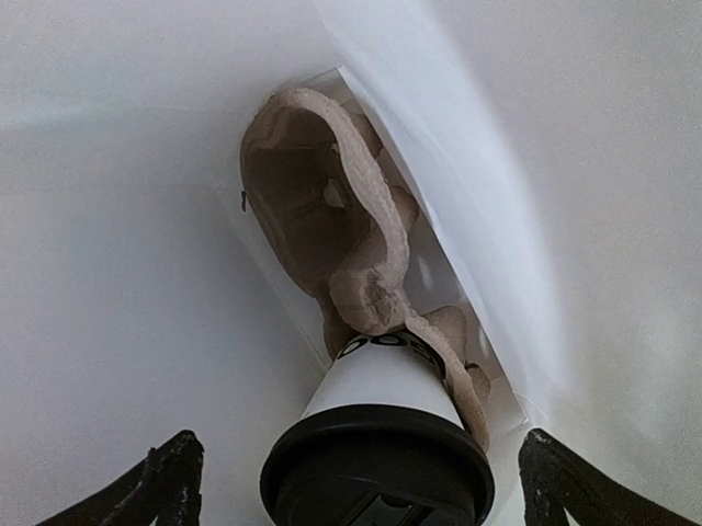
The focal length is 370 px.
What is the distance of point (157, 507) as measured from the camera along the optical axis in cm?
6.7

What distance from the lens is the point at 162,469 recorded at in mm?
71

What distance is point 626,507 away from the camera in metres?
0.05

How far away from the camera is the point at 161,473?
0.07 meters

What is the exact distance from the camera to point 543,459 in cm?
7.8
